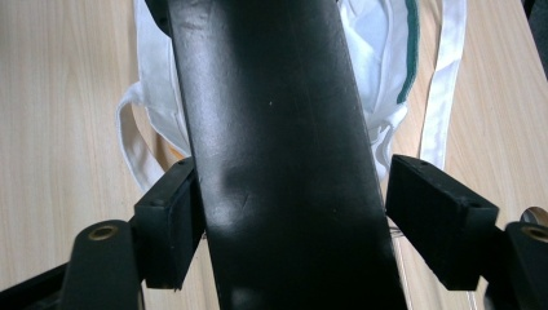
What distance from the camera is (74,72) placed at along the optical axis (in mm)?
248

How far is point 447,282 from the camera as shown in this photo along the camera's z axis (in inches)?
2.79

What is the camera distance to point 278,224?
8.0 cm

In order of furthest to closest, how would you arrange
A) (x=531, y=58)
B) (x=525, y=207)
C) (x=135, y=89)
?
(x=531, y=58) > (x=525, y=207) > (x=135, y=89)

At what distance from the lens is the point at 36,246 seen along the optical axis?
0.220 metres

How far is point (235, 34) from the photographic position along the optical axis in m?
0.081

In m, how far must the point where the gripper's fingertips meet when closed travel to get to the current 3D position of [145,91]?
0.155

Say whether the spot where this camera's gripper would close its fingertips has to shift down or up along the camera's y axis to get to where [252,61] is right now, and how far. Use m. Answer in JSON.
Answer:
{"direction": "up", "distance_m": 0.033}

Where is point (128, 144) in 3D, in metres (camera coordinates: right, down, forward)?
(-0.108, -0.008, 0.208)

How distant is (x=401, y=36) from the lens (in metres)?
0.230

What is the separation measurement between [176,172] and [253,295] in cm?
4.2

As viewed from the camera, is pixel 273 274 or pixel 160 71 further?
pixel 160 71

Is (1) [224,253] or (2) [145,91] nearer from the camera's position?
(1) [224,253]

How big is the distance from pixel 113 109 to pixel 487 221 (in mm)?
272

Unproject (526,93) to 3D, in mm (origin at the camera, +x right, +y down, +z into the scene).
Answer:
(312, -75, 344)

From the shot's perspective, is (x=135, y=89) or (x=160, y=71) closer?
(x=135, y=89)

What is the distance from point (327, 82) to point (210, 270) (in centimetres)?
21.4

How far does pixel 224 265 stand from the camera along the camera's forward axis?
0.264ft

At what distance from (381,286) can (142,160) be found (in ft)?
0.633

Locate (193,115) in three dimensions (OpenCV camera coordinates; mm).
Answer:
(-23, -11, 80)

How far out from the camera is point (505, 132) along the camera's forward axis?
32.8cm

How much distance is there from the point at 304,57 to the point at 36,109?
0.862 feet

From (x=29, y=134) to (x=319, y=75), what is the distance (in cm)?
26.6

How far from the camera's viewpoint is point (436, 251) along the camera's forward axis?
0.247 ft

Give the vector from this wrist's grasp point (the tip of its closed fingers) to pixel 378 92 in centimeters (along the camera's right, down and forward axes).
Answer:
(8.1, -6.0, 12.8)

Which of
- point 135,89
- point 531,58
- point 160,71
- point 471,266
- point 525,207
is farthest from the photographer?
point 531,58

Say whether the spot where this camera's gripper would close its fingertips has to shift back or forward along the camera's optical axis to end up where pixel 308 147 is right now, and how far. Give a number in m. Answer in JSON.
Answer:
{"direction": "back", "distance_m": 0.032}
